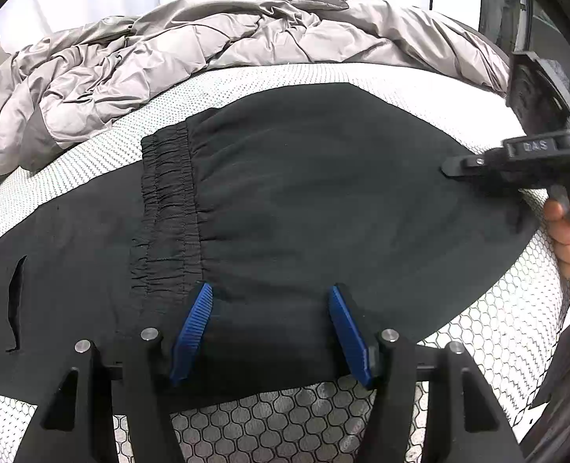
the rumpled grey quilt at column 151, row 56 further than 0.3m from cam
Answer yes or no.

yes

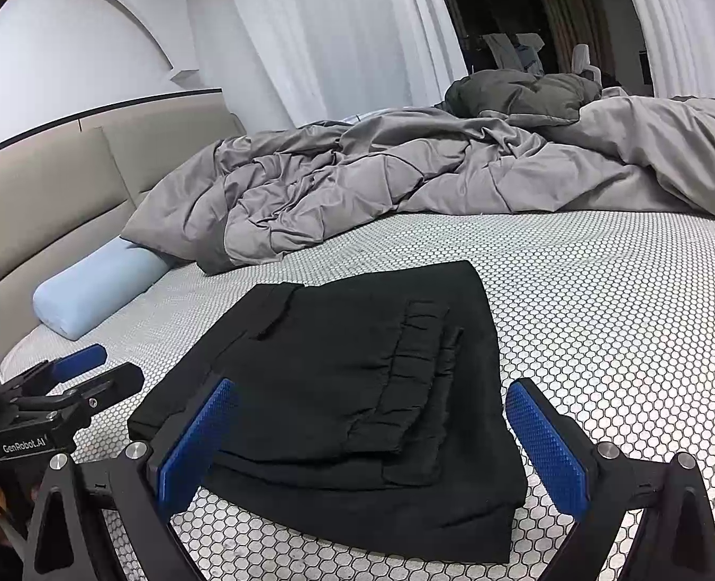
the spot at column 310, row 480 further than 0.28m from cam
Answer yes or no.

no

